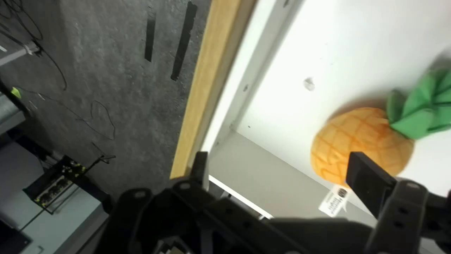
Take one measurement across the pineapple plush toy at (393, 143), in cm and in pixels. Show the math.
Real size ≈ 6.3 cm
Edge pixels: (376, 108), (404, 166)
Apparent size = sqrt((404 - 376)^2 + (166 - 108)^2) = 64 px
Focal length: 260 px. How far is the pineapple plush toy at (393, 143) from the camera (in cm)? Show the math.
Distance from the camera = focal length * real size / apparent size = 260 * 6.3 / 64 = 25.6 cm
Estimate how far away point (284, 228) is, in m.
0.090
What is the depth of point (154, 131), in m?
1.973
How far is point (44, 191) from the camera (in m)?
3.590
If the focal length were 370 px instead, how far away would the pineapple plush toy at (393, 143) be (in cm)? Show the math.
Distance from the camera = focal length * real size / apparent size = 370 * 6.3 / 64 = 36.4 cm
